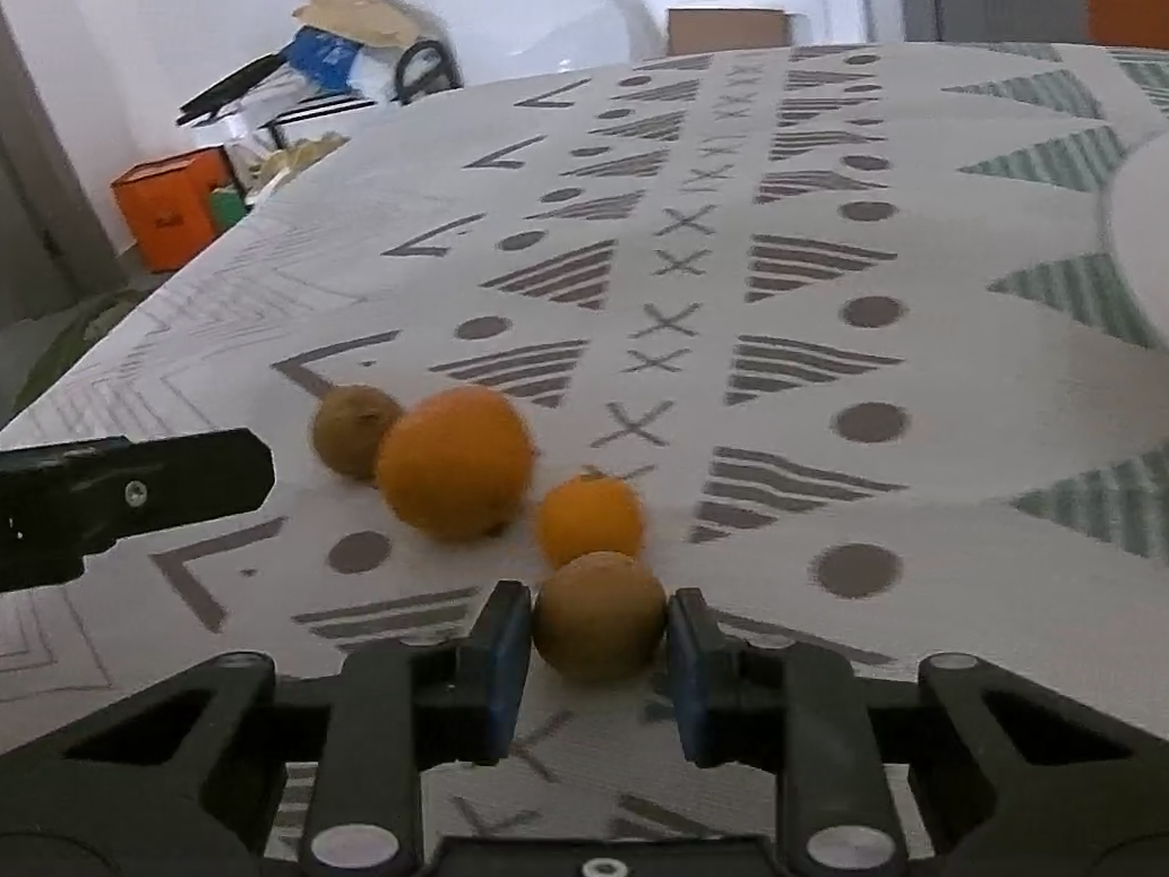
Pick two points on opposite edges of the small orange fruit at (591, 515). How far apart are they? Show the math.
Actual size: about 2.4 cm
Edge pixels: (536, 524), (642, 508)
Apparent size = sqrt((642 - 536)^2 + (524 - 508)^2) = 107 px
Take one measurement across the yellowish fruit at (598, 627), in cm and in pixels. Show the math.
Actual size: about 2.2 cm
Edge pixels: (593, 681), (606, 552)
Apparent size = sqrt((606 - 593)^2 + (681 - 552)^2) = 130 px
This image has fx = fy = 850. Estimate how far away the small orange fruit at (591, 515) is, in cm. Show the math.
Depth = focal length * actual size / apparent size = 850 * 2.4 / 107 = 19.1 cm
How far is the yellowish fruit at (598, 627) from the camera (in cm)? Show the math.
Depth = focal length * actual size / apparent size = 850 * 2.2 / 130 = 14.4 cm
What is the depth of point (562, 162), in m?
0.381
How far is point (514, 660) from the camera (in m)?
0.113
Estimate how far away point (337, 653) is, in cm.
18.9
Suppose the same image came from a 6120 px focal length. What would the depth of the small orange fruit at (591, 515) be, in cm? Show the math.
Depth = focal length * actual size / apparent size = 6120 * 2.4 / 107 = 137.3 cm
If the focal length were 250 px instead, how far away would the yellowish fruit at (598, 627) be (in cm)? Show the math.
Depth = focal length * actual size / apparent size = 250 * 2.2 / 130 = 4.2 cm
